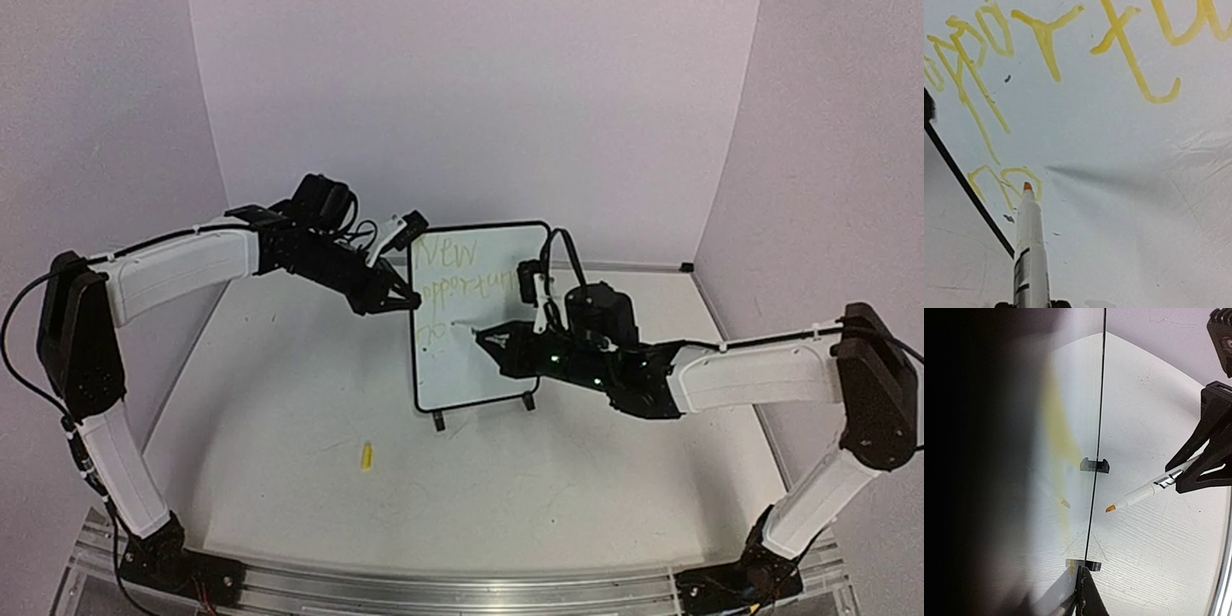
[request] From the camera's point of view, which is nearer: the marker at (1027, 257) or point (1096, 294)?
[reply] marker at (1027, 257)
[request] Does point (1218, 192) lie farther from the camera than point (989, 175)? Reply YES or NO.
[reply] NO
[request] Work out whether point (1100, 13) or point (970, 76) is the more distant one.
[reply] point (970, 76)
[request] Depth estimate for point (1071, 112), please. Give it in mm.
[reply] 122
